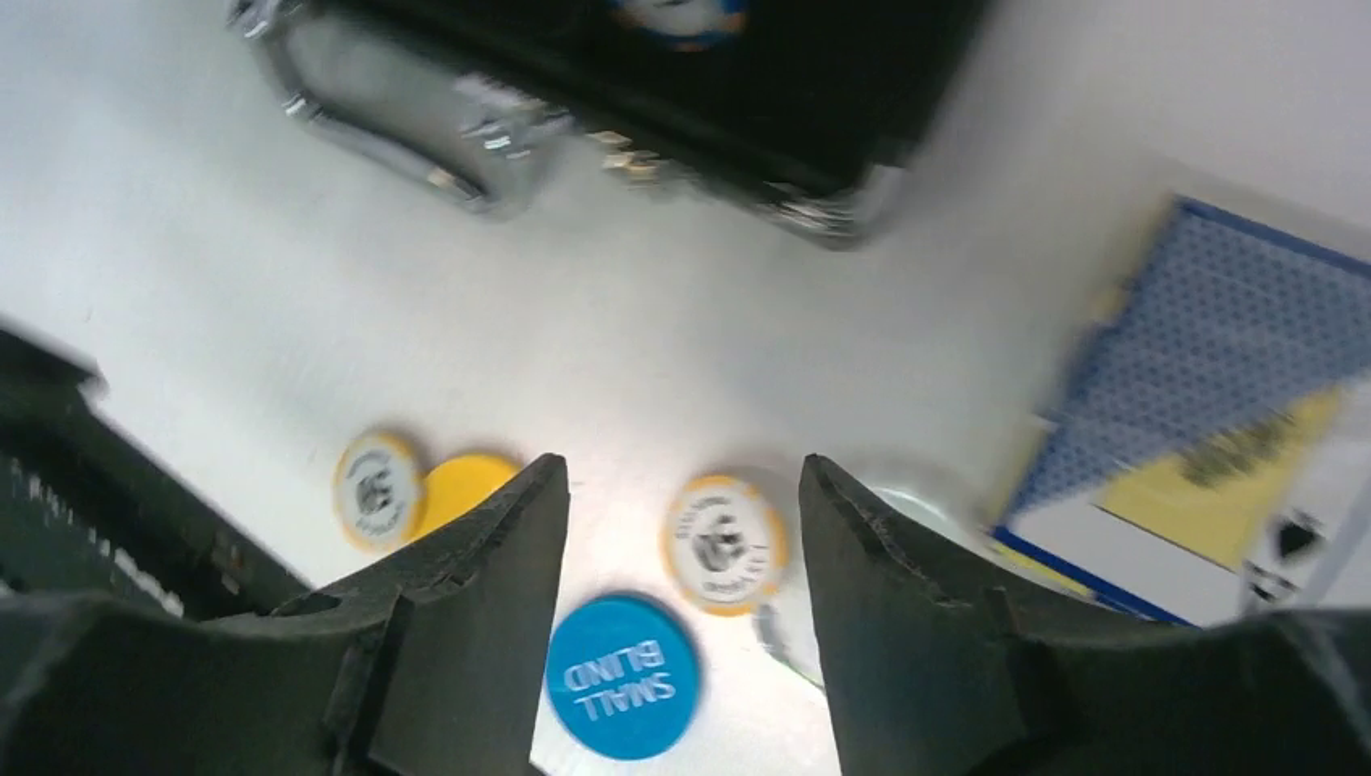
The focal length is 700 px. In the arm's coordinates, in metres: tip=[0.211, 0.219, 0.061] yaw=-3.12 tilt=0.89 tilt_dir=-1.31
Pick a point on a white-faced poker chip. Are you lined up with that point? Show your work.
White-faced poker chip: pixel (721, 532)
Going straight down, the gripper lands at: (739, 437)
Gap right in the picture ≈ -0.004 m
Gap up in the picture ≈ -0.026 m
Picture right, in the arm's axes = (cos(yaw), sin(yaw)) = (cos(-3.12), sin(-3.12)) = (-1.000, -0.022)
Picture up, in the arm's axes = (-sin(yaw), cos(yaw)) = (0.022, -1.000)
Move = gap right * picture right + gap up * picture up = -0.004 * (-1.000, -0.022) + (-0.026) * (0.022, -1.000) = (0.003, 0.026) m
Goal = tip + move = (0.211, 0.219) + (0.003, 0.026) = (0.214, 0.245) m
Distance to move = sqrt(0.003^2 + 0.026^2) = 0.026 m
Lined up (within 0.02 m)? 0.026 >= 0.02, so no
